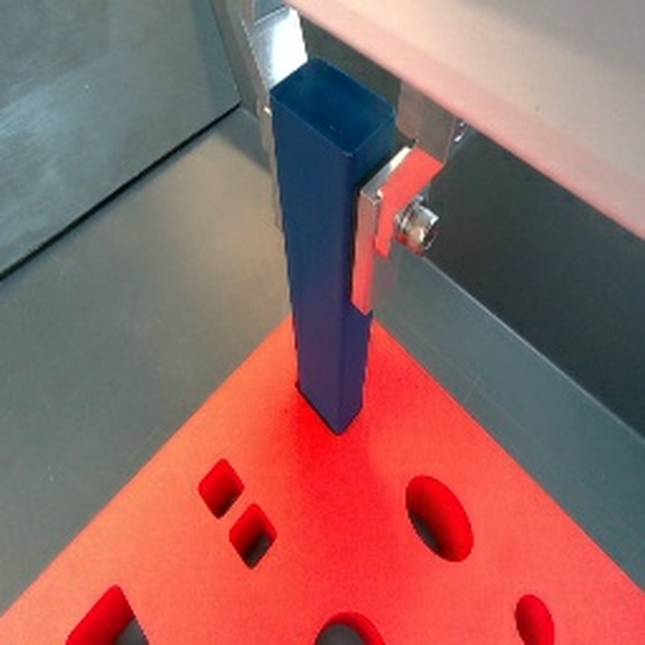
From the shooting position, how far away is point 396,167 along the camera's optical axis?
109 millimetres

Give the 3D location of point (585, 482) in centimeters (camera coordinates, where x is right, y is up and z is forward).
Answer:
(18.2, -8.1, 26.2)

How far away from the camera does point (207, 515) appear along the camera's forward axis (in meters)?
0.195

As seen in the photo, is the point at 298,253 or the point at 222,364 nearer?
the point at 298,253

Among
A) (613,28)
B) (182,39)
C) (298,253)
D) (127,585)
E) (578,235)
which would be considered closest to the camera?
(613,28)

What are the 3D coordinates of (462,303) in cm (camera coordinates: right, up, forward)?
(12.1, 1.1, 32.2)

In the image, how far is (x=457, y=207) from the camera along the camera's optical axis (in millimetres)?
308

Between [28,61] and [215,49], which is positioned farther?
[215,49]

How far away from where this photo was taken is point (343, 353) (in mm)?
170

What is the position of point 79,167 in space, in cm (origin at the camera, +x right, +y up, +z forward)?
(-20.5, 10.1, 33.9)

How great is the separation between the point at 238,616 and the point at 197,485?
5.1cm

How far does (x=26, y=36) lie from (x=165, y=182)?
0.132m

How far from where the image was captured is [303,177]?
4.84 inches

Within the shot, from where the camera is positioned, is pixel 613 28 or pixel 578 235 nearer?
pixel 613 28

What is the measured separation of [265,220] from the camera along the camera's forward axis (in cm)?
35.2

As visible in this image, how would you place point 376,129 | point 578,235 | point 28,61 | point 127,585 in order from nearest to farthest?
point 376,129 < point 127,585 < point 578,235 < point 28,61

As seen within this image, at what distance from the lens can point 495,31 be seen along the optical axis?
0.212ft

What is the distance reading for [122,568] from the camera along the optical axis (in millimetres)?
183

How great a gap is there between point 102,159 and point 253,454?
26.6 centimetres

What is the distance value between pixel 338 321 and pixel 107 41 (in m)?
0.336

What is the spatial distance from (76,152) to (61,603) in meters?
0.278

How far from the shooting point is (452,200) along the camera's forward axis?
30.9cm

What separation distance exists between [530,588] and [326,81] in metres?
0.193
